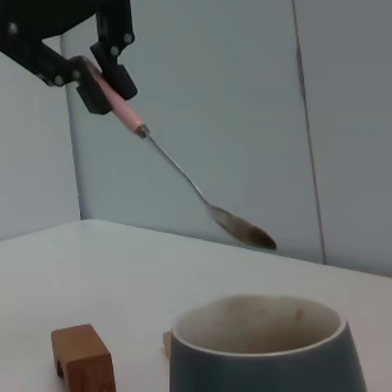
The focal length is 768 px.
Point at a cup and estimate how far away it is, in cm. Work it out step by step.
Location: (266, 359)
Opposite edges: (167, 351), (356, 351)
Size in pixels = 356 - 167 = 189 px
Actual size: about 8.3 cm
Depth = focal length * actual size / size in pixels = 768 * 8.3 / 189 = 33.7 cm
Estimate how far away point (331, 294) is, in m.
0.640
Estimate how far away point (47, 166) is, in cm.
100.4
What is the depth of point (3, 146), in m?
0.969
